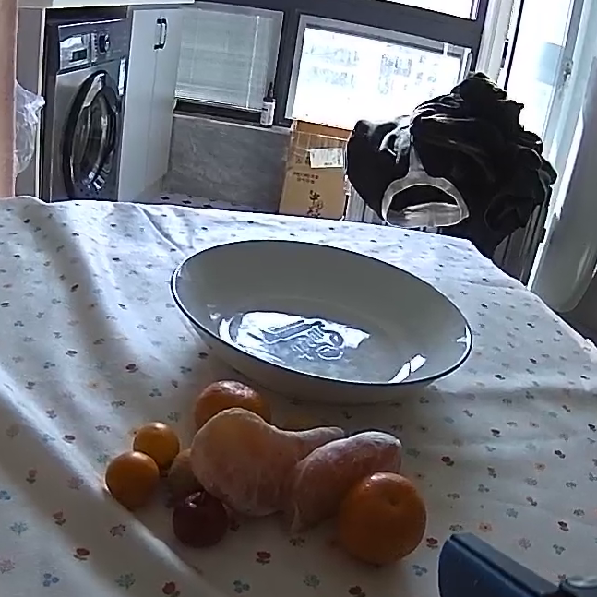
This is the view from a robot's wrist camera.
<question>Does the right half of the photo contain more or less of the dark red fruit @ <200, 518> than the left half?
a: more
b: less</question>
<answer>b</answer>
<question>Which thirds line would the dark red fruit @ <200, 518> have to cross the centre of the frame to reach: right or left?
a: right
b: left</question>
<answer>a</answer>
